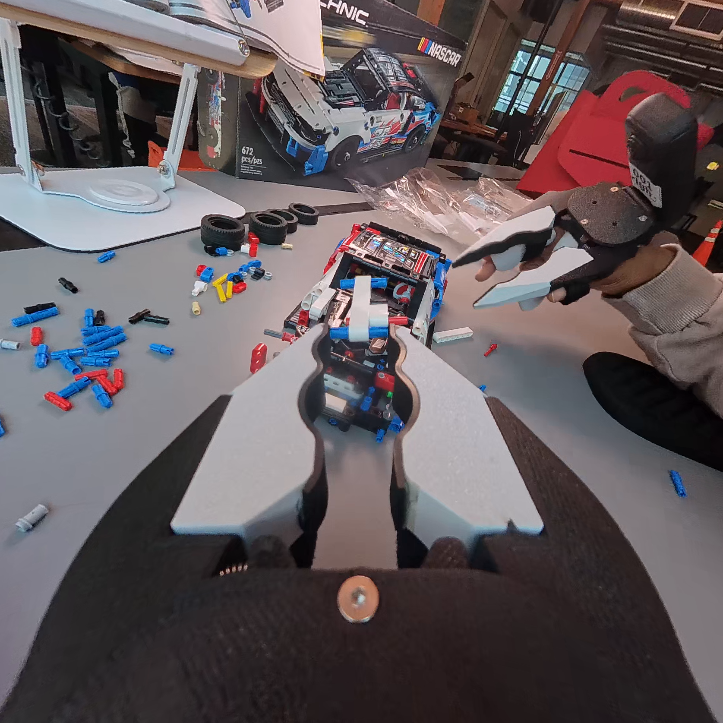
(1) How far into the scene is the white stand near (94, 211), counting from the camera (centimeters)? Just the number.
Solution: 34.4
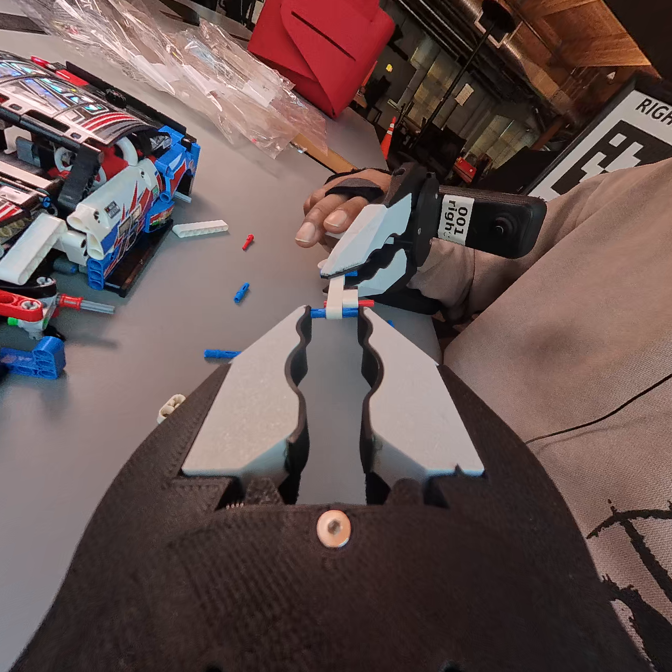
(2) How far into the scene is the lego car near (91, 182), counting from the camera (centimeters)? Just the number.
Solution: 15.4
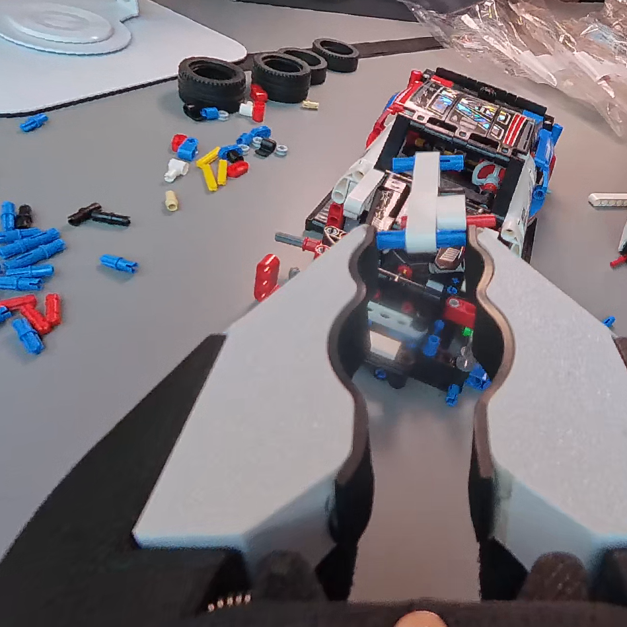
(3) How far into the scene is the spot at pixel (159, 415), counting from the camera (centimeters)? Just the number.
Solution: 8.7
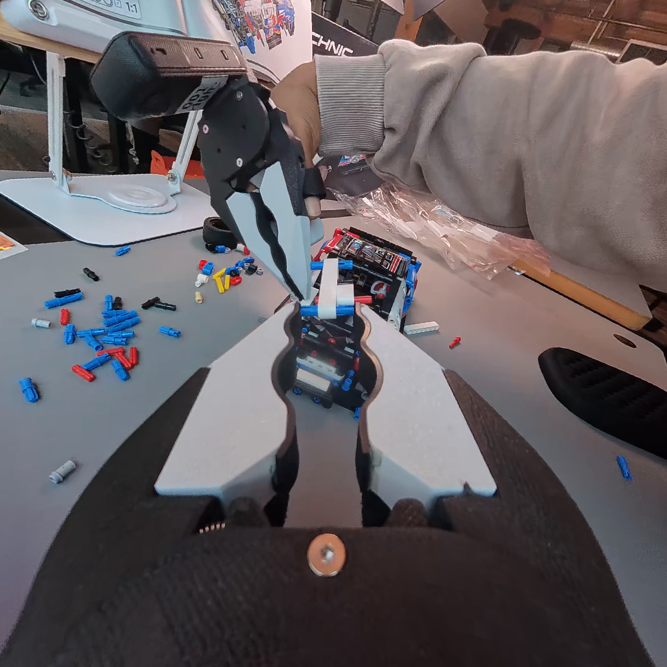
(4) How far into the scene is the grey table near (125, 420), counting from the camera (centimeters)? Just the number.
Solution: 18.5
